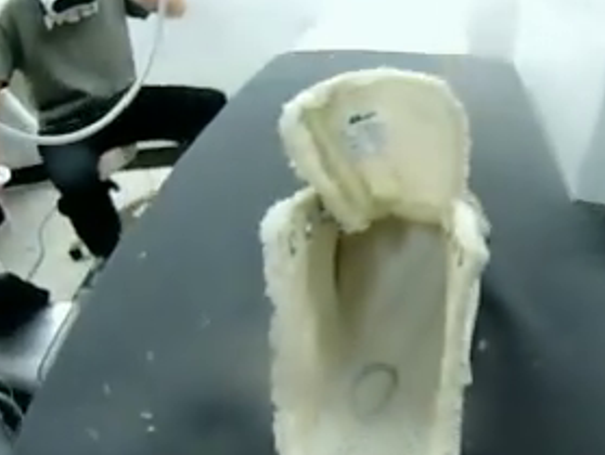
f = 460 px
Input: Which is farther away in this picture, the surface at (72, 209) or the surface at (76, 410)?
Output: surface at (72, 209)
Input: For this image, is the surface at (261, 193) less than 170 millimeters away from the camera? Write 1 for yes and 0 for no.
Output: 0
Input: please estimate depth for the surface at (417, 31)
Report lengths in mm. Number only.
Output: 1244
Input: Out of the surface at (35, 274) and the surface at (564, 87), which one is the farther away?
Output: surface at (35, 274)
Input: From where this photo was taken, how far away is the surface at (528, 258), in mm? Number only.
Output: 297
